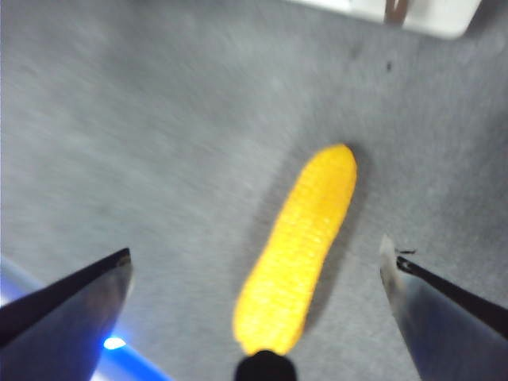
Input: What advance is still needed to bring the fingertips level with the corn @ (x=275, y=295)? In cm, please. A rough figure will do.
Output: 5cm
